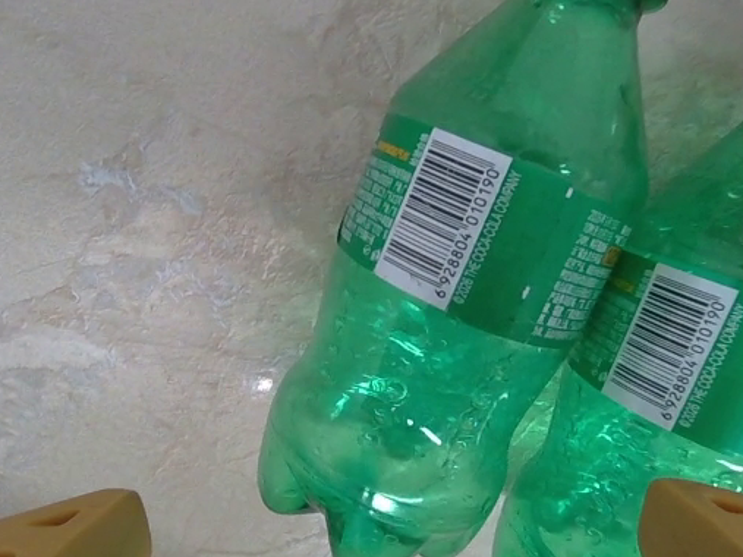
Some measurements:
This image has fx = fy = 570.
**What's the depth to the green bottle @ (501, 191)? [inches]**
about 4.2in

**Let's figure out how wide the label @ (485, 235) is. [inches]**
about 1.2in

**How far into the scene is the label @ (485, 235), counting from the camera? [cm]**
about 10.7cm

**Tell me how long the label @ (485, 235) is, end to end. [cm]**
about 5.6cm

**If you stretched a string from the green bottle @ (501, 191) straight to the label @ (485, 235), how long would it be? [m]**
about 0.009m

